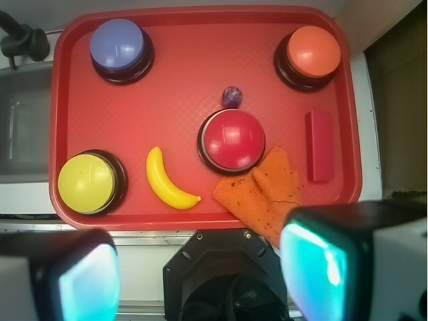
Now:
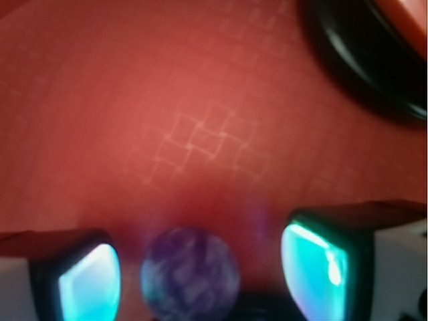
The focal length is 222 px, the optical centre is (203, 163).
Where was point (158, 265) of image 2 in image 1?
[229, 88]
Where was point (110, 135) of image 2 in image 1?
[219, 68]
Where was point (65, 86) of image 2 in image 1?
[211, 52]
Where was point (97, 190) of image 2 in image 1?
[212, 79]
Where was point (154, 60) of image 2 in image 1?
[235, 54]
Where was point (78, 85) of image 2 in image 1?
[214, 53]
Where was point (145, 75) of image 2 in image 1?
[232, 57]
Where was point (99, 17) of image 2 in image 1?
[224, 38]
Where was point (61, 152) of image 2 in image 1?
[206, 67]
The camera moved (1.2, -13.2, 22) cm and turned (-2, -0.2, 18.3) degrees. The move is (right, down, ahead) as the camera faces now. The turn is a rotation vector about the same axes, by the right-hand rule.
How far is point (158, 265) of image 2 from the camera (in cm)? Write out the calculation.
Match in image 1: (229, 88)
Lens distortion: small
With the camera's turn undone = (229, 88) rotated by (2, 0.2, -18.3) degrees = (204, 75)
Parallax in y = 75 - 265 = -190 px
Pixels from centre = 75 - 163 = -88 px
Depth = (focal length * move down - pixels from centre * move ahead) / parallax = (222 * (-13.2) - (-88) * 22) / (-190) = (-2930.4 - (-1936)) / (-190) = -994.4 / (-190) = 5.2 cm
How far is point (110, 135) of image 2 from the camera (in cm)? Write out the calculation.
Match in image 1: (219, 68)
Lens distortion: small
With the camera's turn undone = (219, 68) rotated by (2, 0.2, -18.3) degrees = (188, 58)
Parallax in x = 188 - 110 = 78 px
Pixels from centre = 188 - 203 = -15 px
Depth = (focal length * move right - pixels from centre * move ahead) / parallax = (222 * 1.2 - (-15) * 22) / 78 = (266.4 - (-330)) / 78 = 596.4 / 78 = 7.6 cm
